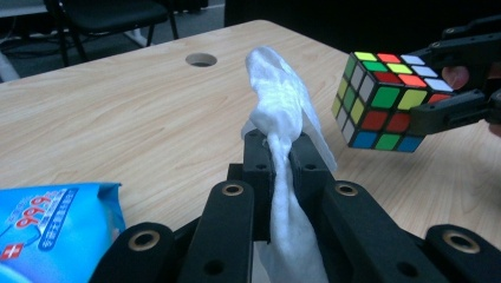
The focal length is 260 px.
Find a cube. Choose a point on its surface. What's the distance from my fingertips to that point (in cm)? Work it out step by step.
Where the fingertips would meet: pixel (272, 158), depth ≈ 11.4 cm
Cube: pixel (390, 84), depth ≈ 16.3 cm
Forward = object depth - fingertip depth = 16.3 - 11.4 = 4.9 cm
Right of the fingertips ≈ 8.0 cm
Down from the fingertips ≈ -4.4 cm
Straight-line distance = √(forward² + right² + down²) = √(4.9² + 8.0² + (-4.4)²) = 10.4 cm
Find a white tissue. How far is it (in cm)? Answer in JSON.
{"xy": [282, 114], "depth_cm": 9.7}
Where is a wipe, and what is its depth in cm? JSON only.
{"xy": [62, 219], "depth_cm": 12.7}
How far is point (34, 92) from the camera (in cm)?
30.4
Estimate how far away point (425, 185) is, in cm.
26.5
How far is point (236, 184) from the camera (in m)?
0.07
